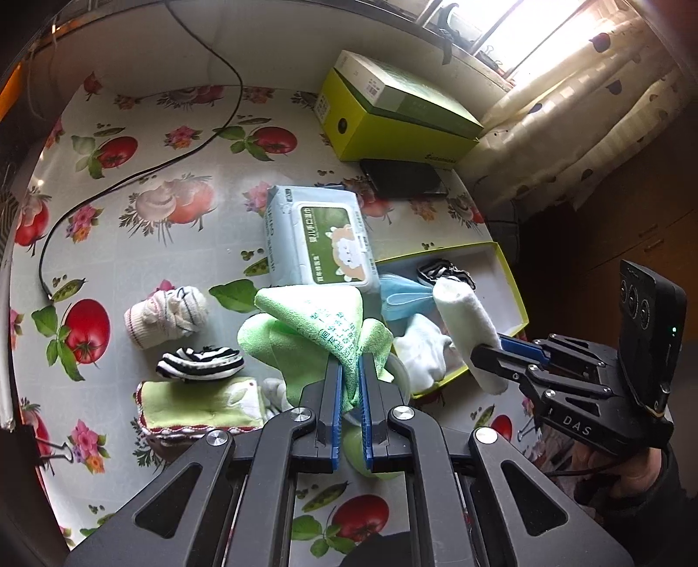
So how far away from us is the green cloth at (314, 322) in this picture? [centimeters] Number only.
11.8

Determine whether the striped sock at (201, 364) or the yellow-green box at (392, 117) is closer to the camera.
striped sock

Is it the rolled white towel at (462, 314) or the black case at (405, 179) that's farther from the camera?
black case

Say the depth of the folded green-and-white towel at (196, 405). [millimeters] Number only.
181

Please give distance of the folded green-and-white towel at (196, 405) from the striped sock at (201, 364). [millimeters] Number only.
40

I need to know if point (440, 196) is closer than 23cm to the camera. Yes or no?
No

